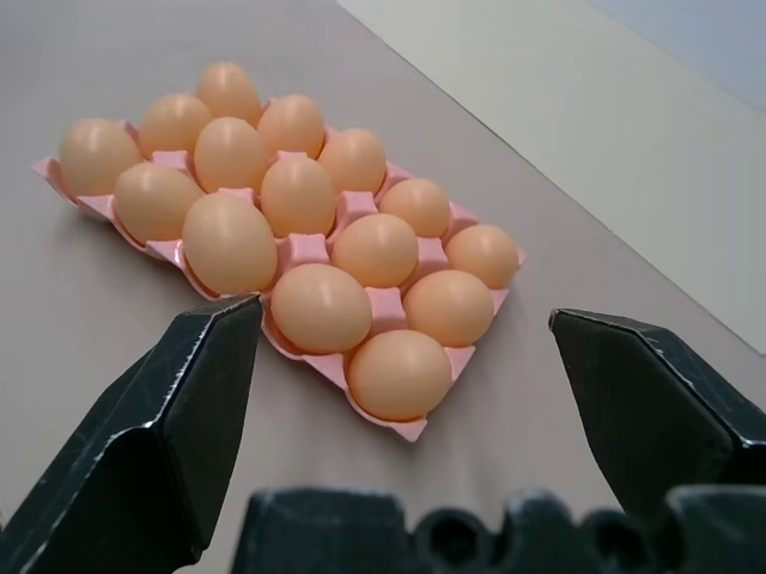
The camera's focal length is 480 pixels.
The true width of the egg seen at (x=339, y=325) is 1.7 inches.
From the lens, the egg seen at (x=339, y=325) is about 7.8 inches away.
